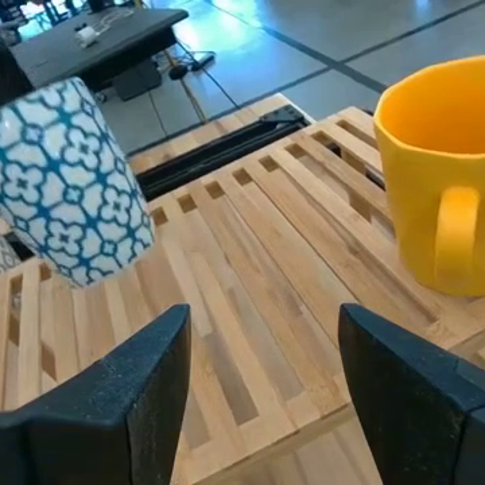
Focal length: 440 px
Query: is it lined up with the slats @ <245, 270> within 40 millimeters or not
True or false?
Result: false
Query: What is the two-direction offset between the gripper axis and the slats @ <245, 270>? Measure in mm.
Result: Move the gripper 1 millimeter to the right and 67 millimeters down.
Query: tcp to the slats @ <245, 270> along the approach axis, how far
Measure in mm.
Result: I'd say 181 millimeters.
